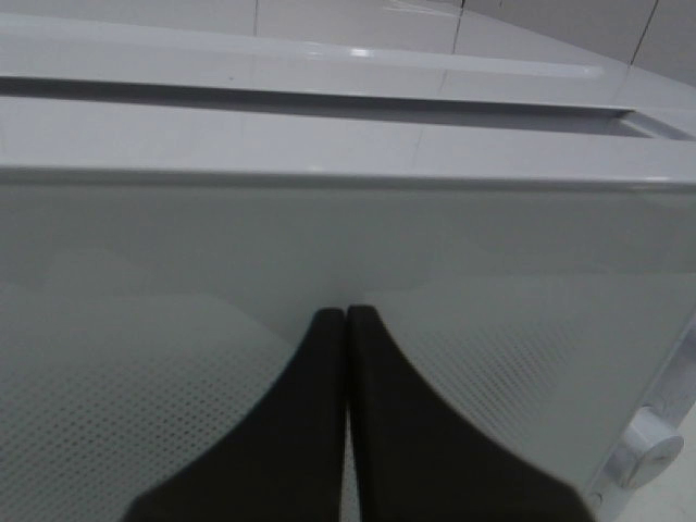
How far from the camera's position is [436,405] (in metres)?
0.08

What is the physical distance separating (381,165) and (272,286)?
3.5cm

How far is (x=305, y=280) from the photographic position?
117 millimetres

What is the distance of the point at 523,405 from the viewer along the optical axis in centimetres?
16.0

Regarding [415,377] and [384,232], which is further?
[384,232]

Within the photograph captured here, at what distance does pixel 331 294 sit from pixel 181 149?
1.76 inches

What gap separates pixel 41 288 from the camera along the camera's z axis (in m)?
0.10

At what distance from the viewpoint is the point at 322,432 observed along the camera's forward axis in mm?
72

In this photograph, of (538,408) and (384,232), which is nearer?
(384,232)

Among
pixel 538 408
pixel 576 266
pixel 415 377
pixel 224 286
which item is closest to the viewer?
pixel 415 377

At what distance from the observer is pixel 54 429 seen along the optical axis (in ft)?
0.39

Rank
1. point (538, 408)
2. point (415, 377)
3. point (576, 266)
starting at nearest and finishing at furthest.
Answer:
point (415, 377) < point (576, 266) < point (538, 408)

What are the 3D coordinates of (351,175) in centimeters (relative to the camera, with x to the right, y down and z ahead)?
(0.1, -1.2, 10.9)

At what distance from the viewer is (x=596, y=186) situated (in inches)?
4.96

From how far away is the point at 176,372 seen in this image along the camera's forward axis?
0.12 metres

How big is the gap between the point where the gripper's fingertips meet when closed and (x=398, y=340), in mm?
19

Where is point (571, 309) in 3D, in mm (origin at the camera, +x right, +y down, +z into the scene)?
(61, 19, 145)

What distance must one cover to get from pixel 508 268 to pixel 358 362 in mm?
53

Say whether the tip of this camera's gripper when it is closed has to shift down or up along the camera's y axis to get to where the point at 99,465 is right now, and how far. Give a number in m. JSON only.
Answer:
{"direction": "down", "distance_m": 0.021}

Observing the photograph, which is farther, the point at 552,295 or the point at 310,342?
the point at 552,295

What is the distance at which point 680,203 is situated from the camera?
136 millimetres

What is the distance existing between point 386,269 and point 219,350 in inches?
1.64

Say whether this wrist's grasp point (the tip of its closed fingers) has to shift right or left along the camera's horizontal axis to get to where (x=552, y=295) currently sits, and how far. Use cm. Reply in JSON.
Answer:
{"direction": "right", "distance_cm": 5.4}

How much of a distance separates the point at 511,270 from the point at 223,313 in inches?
2.73

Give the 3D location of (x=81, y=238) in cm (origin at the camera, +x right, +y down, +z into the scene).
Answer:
(-4.9, 0.0, 10.0)

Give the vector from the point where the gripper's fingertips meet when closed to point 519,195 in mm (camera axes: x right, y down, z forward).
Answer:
(39, -41, 1)

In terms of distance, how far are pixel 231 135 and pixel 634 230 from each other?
0.333 feet
